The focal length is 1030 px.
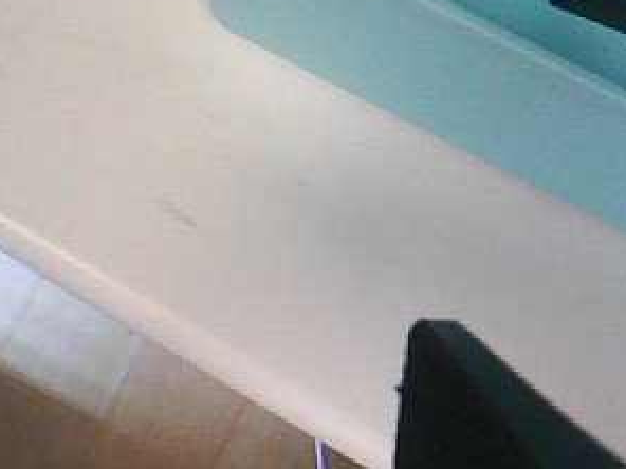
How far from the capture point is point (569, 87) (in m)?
0.27

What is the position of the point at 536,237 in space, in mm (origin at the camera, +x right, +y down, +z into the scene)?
(75, 1, 366)

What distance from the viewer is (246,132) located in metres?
0.35

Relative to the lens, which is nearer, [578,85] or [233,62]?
[578,85]

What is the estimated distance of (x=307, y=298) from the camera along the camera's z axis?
346 millimetres

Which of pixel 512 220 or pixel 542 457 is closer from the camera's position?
pixel 542 457

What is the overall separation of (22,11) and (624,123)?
0.20m

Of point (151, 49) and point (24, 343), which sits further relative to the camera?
point (24, 343)

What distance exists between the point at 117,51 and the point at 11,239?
2.88 inches

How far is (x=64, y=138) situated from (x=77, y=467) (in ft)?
2.48

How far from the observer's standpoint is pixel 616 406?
36.3cm

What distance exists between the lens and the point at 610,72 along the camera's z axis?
376mm

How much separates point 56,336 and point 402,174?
2.477 feet

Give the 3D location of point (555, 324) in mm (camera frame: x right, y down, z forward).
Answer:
(80, 29, 362)

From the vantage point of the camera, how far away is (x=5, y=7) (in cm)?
34.0

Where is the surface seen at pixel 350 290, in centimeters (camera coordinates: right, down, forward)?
(1.2, 1.8, 34.9)

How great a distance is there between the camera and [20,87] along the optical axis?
33.7cm

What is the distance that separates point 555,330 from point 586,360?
0.01 m

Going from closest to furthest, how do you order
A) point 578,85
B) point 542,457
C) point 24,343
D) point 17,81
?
point 542,457 → point 578,85 → point 17,81 → point 24,343

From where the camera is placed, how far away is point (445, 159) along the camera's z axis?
363 millimetres

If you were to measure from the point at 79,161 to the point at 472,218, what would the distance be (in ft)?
0.44

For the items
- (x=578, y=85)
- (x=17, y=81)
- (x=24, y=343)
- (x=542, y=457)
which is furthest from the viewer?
(x=24, y=343)

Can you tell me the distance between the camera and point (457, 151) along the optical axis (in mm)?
364
